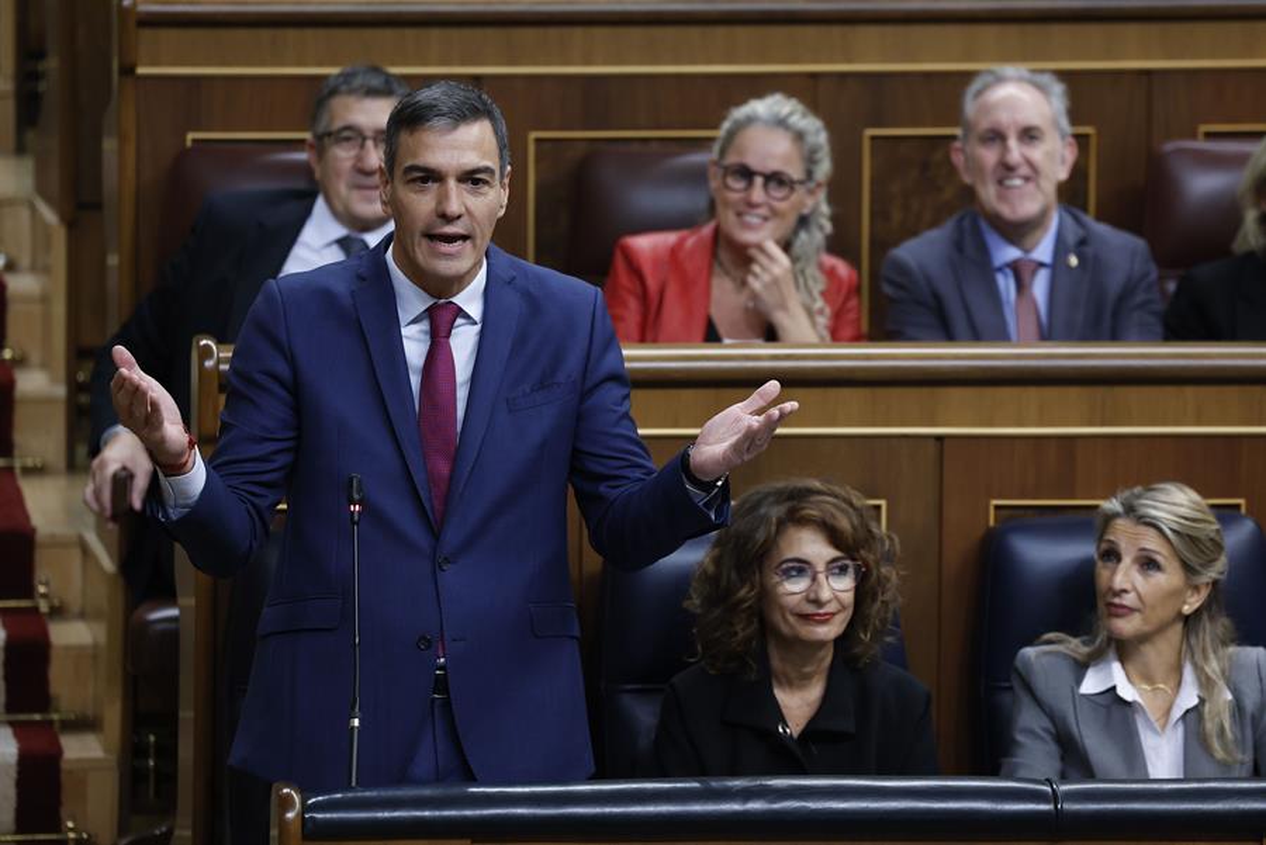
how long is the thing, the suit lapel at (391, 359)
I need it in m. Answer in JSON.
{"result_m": 0.37}

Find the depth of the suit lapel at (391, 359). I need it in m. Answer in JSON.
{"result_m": 4.44}

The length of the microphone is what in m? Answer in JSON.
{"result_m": 0.40}

